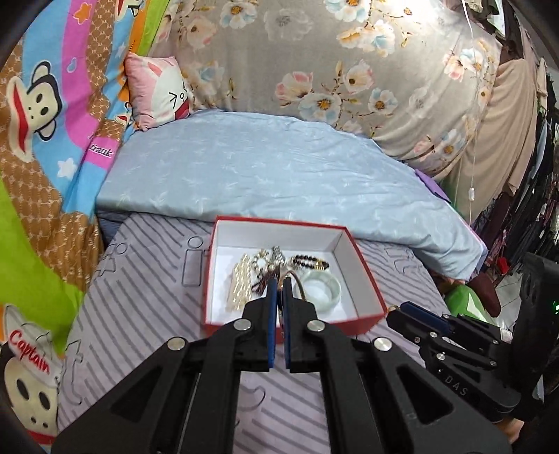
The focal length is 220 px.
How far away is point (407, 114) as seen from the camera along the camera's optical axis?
90.2cm

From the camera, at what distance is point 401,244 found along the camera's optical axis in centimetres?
48.1

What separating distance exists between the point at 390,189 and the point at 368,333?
0.555 metres

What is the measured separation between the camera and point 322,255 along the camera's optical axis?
0.396 metres

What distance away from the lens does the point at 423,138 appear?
0.936 m

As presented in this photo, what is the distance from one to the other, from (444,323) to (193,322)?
281 millimetres

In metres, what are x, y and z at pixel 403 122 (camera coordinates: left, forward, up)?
(-0.680, 0.936, 0.577)

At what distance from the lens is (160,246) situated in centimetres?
32.4

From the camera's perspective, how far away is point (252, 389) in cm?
19.5

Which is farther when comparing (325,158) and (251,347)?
(325,158)

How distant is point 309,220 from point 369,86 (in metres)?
0.909

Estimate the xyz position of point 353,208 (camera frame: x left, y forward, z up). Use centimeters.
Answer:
(-17.8, 49.4, 4.6)

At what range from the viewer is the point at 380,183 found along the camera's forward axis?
0.684m

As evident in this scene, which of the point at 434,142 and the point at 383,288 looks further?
the point at 434,142

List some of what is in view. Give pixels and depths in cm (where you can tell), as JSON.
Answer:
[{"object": "pink cushion", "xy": [157, 91], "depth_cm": 61.4}, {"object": "light blue quilt", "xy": [280, 168], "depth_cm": 57.9}, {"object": "dark bead bracelet", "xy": [311, 261]}, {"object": "flowered cover", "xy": [349, 63], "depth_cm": 76.7}, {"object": "pearl strand", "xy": [241, 281]}]

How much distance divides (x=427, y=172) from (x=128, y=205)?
140.3 centimetres

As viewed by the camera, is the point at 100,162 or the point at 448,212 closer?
the point at 100,162

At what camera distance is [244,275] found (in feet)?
0.990
